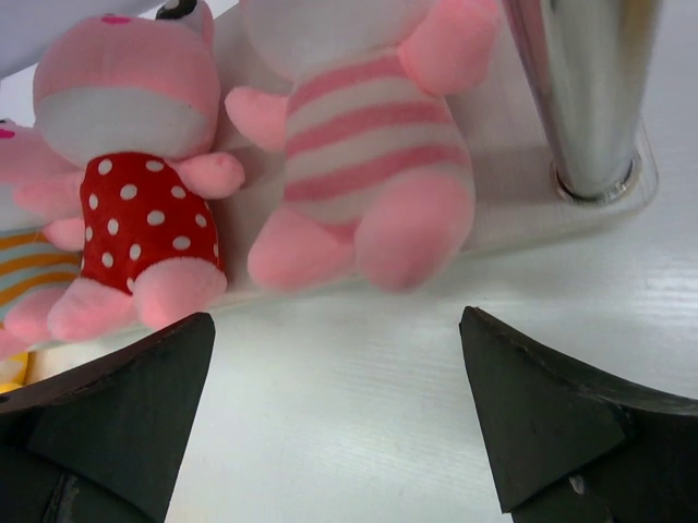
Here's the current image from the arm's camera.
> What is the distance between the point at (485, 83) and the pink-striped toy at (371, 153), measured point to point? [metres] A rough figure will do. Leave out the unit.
0.08
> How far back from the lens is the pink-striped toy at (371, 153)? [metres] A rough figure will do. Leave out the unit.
0.15
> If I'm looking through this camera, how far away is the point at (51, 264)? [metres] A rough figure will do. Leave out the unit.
0.31
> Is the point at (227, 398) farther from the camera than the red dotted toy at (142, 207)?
yes
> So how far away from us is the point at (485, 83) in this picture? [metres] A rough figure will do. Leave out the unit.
0.19
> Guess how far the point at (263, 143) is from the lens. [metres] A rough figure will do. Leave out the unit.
0.21
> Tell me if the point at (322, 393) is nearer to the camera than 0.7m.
yes
